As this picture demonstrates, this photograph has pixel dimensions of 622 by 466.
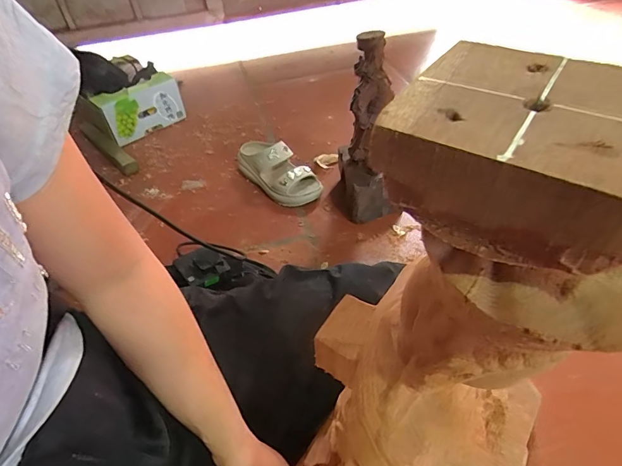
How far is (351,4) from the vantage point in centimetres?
172.0

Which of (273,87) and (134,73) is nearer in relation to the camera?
(134,73)

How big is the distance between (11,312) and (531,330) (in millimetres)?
237

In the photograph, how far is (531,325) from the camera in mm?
116

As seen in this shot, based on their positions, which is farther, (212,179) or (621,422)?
(212,179)

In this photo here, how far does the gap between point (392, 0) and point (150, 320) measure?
1.632 metres

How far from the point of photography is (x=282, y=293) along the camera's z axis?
0.508 meters

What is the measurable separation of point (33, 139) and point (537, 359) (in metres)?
0.275

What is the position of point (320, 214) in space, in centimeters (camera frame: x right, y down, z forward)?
(2.0, -4.2, 87.5)

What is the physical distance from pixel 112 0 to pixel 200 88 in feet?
1.573

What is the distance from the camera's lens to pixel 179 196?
3.143ft

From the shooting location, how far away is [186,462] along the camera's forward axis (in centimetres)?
38.1

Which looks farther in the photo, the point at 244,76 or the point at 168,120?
the point at 244,76

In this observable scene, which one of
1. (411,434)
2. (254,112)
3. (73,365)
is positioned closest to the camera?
(411,434)

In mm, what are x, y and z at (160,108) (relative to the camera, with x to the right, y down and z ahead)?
(-443, -368, 1157)

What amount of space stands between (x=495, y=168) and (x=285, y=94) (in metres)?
1.300

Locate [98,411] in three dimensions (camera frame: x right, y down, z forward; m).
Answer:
(-0.166, 0.139, 0.306)

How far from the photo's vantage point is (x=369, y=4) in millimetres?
1656

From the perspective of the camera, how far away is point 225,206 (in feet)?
2.999

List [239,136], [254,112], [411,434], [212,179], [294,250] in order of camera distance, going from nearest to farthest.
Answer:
[411,434], [294,250], [212,179], [239,136], [254,112]

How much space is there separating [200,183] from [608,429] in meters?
0.899

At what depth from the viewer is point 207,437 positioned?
39.6cm

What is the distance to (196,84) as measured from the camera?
1.428m
